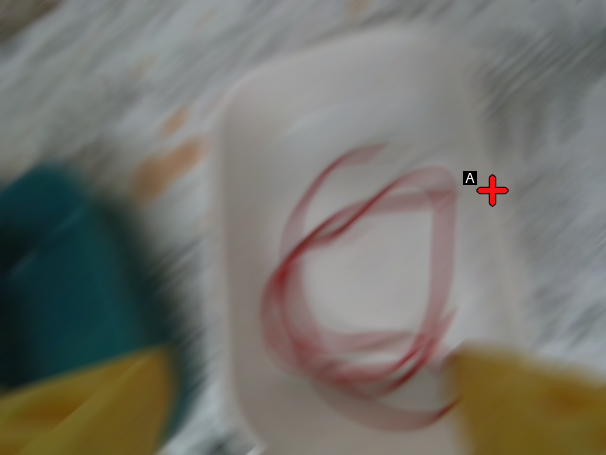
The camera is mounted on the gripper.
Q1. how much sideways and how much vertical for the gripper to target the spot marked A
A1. right by 9.0 cm / up by 1.3 cm

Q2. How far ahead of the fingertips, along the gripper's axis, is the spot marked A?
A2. 9.9 cm

